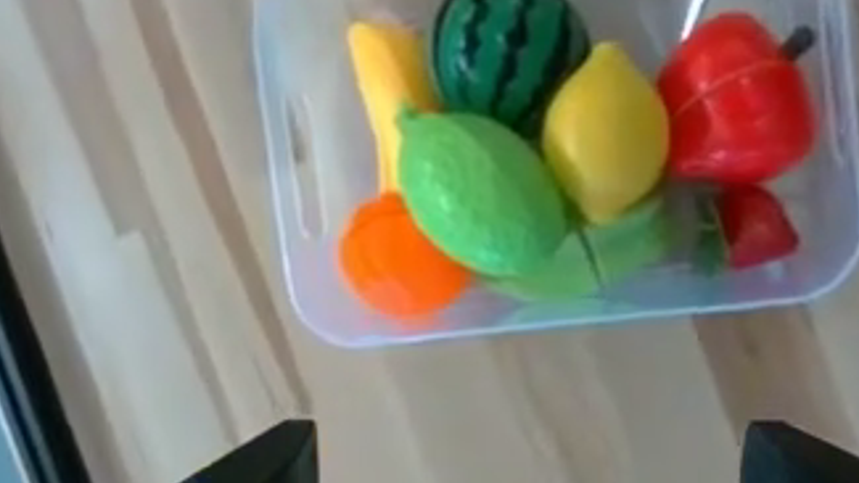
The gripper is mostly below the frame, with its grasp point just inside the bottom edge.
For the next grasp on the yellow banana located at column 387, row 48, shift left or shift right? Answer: Left
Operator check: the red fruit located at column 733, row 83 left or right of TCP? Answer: Right
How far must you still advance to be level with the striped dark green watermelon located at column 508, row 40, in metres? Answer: 0.225 m
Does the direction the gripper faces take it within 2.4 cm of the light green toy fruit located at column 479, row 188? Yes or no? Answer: Yes
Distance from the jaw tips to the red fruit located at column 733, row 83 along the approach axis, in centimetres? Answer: 19.9 cm
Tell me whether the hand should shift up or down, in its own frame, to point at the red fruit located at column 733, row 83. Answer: Up
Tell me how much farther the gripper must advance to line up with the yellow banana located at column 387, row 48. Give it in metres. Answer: 0.255 m
